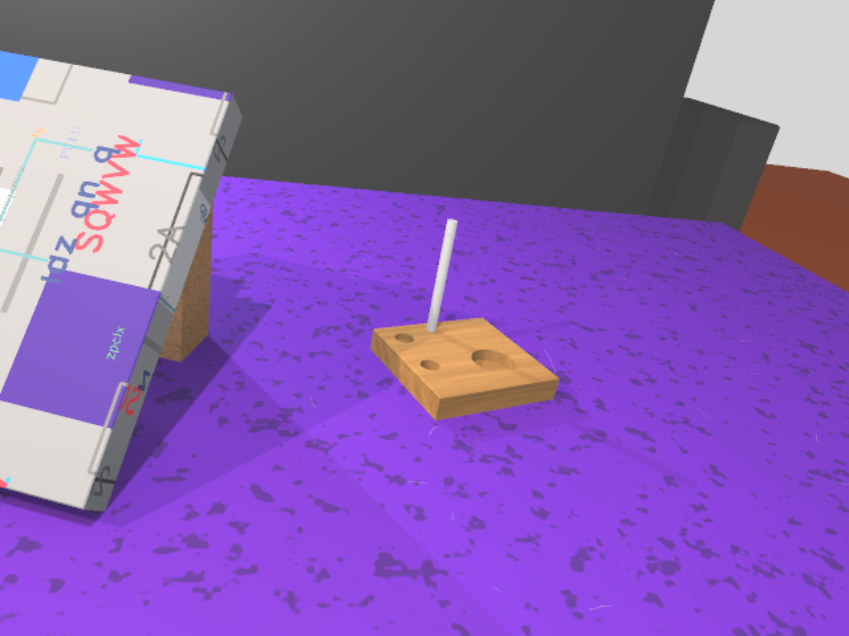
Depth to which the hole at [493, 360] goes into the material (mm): 7 millimeters
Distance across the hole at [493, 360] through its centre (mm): 24 millimeters
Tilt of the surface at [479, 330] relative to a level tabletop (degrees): 0°
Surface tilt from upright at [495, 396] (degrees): 1°
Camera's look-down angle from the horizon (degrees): 25°
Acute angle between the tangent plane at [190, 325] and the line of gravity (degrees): 0°
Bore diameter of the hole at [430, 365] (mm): 10 millimeters
